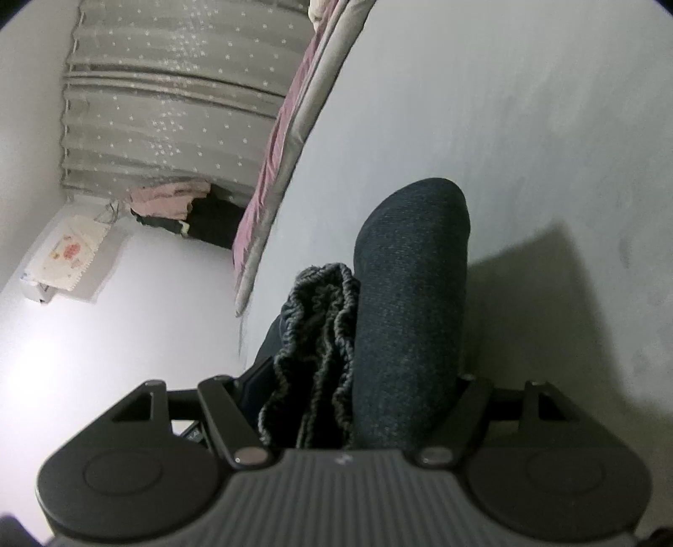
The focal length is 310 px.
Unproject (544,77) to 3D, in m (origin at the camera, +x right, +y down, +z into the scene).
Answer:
(0.152, -0.161, 0.157)

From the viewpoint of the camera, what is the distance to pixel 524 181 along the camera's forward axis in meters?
0.18

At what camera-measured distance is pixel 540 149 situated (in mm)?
166

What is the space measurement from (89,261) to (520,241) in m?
2.66

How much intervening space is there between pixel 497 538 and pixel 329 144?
74.8cm

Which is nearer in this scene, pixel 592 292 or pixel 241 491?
pixel 241 491

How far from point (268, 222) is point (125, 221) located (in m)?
2.16

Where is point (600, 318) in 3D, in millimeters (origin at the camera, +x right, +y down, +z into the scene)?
(132, 14, 119)

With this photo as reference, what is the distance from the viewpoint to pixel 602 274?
0.12 m

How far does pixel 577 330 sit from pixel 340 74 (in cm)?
93.5

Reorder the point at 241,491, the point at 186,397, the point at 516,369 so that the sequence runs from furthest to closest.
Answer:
the point at 516,369 → the point at 186,397 → the point at 241,491

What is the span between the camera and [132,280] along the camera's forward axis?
6.855ft

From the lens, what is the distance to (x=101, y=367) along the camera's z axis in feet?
5.15

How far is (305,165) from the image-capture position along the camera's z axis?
87.6 cm

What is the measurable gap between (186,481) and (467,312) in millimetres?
208

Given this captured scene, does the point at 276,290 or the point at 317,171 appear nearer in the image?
the point at 317,171

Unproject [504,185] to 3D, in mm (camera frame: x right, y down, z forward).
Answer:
(117, -76, 197)

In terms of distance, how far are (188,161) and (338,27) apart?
6.746ft

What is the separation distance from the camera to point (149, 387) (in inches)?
2.98

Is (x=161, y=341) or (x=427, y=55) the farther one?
(x=161, y=341)

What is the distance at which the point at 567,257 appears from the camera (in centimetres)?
14.4

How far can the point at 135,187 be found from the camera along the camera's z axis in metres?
2.35

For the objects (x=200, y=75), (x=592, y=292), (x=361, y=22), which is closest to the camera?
(x=592, y=292)
